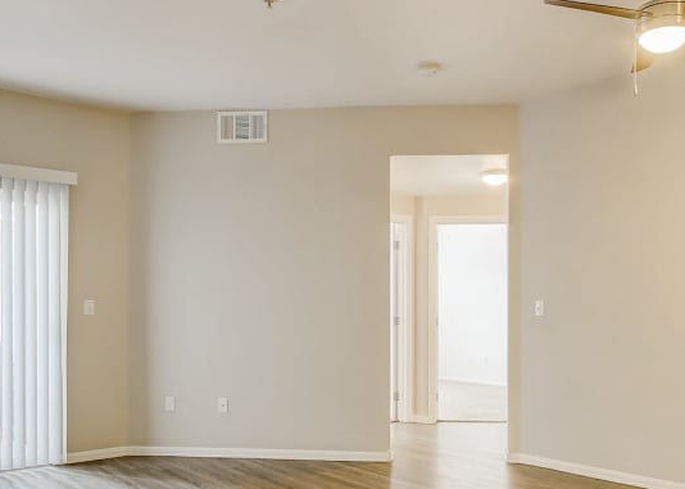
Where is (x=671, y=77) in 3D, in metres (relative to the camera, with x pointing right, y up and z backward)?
(2.16, 1.07, -4.84)

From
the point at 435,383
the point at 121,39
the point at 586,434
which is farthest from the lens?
the point at 435,383

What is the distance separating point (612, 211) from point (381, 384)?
83.0 inches

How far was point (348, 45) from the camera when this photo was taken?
4.30m

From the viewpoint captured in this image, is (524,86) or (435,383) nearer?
(524,86)

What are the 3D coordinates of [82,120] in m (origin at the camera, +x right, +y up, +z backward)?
(-2.09, 0.98, -5.43)

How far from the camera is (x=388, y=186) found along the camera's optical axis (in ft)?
18.2

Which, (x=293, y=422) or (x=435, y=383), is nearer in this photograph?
(x=293, y=422)

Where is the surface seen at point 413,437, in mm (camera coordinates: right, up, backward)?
(680, -1862, -6394)

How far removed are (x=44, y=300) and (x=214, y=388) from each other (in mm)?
1501

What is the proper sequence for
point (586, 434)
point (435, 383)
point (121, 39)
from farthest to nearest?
point (435, 383)
point (586, 434)
point (121, 39)

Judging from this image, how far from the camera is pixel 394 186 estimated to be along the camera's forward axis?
7.15 m

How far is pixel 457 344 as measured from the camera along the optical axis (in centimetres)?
1105

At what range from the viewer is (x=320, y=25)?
13.1 ft

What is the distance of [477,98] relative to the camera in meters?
5.43

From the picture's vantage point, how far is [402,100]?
215 inches

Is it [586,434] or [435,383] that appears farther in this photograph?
[435,383]

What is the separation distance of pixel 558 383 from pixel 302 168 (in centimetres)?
261

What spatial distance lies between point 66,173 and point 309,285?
6.84ft

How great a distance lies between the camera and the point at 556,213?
211 inches

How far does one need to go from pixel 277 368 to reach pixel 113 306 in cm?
146

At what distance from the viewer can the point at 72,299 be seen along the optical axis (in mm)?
5217

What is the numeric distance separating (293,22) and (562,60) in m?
1.84
